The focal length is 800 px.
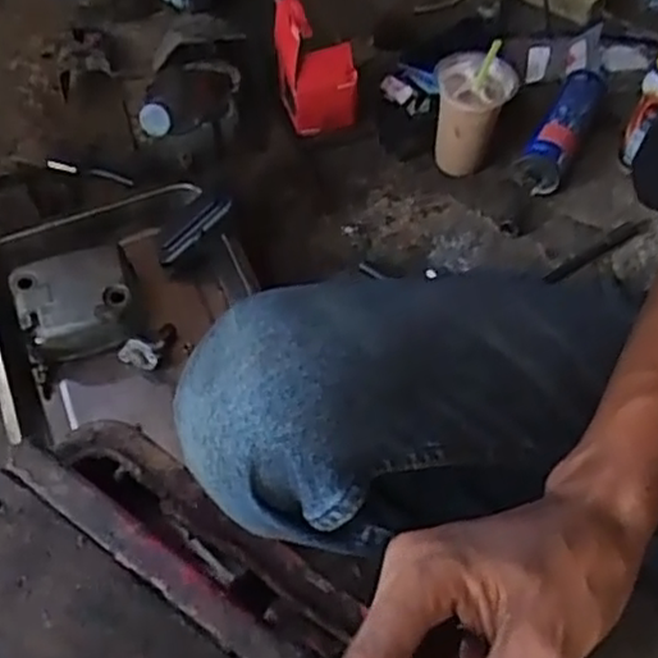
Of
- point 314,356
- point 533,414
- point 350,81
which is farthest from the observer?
point 350,81

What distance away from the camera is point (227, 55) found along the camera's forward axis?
92.9 cm

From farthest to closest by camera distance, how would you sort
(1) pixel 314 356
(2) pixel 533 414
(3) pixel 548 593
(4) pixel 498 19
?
(4) pixel 498 19
(2) pixel 533 414
(1) pixel 314 356
(3) pixel 548 593

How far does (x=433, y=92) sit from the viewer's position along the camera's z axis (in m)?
0.946

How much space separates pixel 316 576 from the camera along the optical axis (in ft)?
1.462

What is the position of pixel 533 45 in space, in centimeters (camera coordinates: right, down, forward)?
(24.9, -34.5, 99.3)

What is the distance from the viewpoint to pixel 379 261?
2.829 feet

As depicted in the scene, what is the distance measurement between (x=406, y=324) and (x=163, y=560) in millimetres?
179

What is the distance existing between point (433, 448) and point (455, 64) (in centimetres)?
59.8

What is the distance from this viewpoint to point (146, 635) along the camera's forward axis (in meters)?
0.406

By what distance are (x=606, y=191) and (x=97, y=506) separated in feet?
2.252

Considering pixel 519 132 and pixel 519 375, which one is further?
pixel 519 132

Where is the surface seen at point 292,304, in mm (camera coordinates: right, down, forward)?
(-16, -11, 363)

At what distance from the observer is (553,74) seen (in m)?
1.008

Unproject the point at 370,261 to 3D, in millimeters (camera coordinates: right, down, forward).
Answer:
(44, -72, 863)

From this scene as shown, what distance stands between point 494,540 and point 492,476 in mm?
78

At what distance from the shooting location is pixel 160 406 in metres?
0.770

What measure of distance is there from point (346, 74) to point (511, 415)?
1.995 feet

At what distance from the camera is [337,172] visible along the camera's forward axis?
0.934 m

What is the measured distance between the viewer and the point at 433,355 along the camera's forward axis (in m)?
0.369

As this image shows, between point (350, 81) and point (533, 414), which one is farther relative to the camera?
point (350, 81)

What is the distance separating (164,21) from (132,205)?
0.262 metres

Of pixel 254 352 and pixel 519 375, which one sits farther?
pixel 519 375
